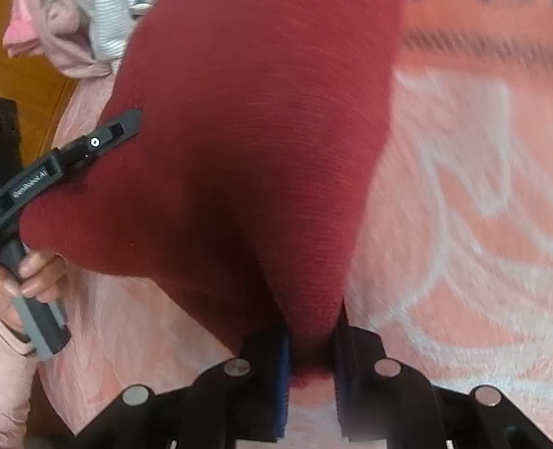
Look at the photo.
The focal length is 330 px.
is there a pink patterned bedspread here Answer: Yes.
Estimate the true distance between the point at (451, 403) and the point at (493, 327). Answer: Approx. 2.1 inches.
